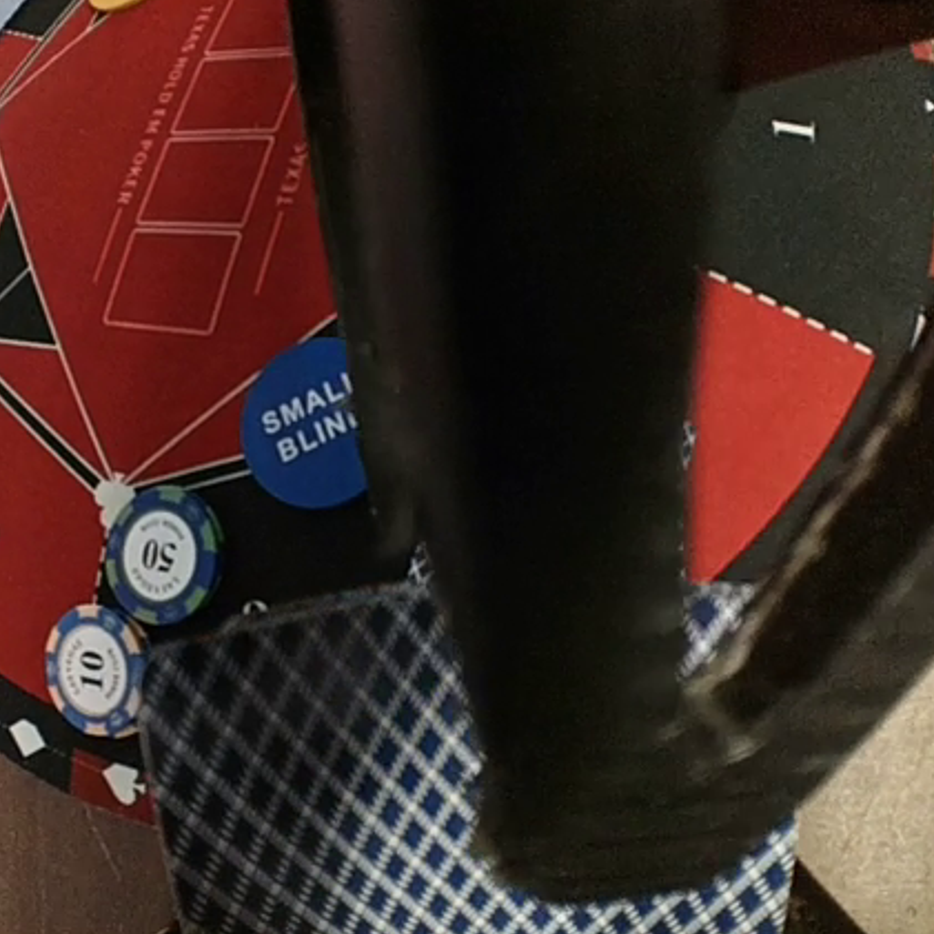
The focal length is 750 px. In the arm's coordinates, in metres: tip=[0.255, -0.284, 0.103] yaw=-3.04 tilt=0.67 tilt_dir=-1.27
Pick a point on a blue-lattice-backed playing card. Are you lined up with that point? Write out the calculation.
Blue-lattice-backed playing card: pixel (307, 742)
Where the gripper would land if lowered straight down: (515, 835)
Offset right in the image ≈ -0.011 m
Offset up in the image ≈ 0.020 m
Image right, in the arm's axes = (cos(yaw), sin(yaw)) = (cos(-3.04), sin(-3.04)) = (-0.995, -0.101)
Image up, in the arm's axes = (-sin(yaw), cos(yaw)) = (0.101, -0.995)
Move = offset right · image right + offset up · image up = -0.011 · (-0.995, -0.101) + 0.020 · (0.101, -0.995) = (0.013, -0.019) m
Goal = tip + move = (0.255, -0.284) + (0.013, -0.019) = (0.268, -0.303) m
Distance to move = √(0.013² + (-0.019)²) = 0.023 m
Lined up (within 0.02 m)? 0.023 ≥ 0.02, so no
